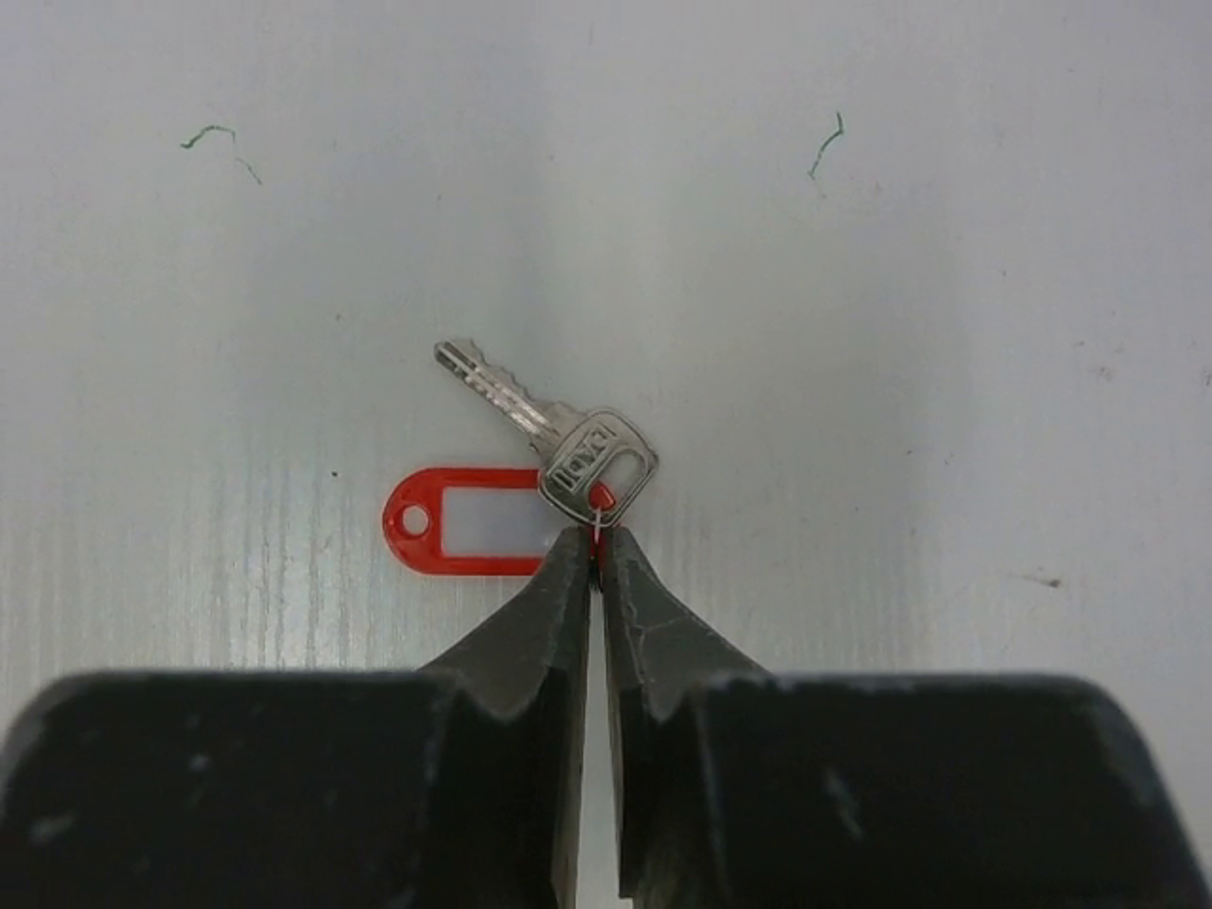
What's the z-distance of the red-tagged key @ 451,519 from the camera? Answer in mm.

approx. 154 mm

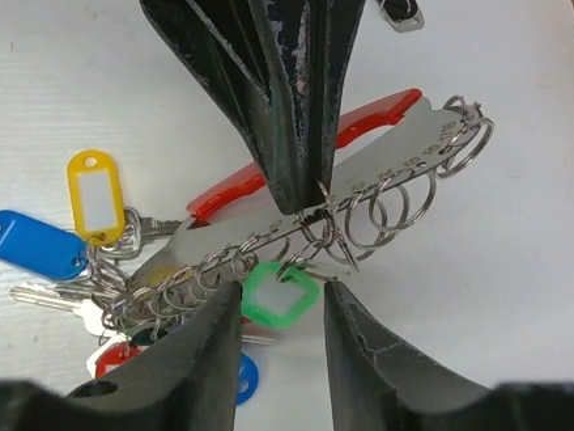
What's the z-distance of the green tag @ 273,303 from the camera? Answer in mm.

approx. 158 mm

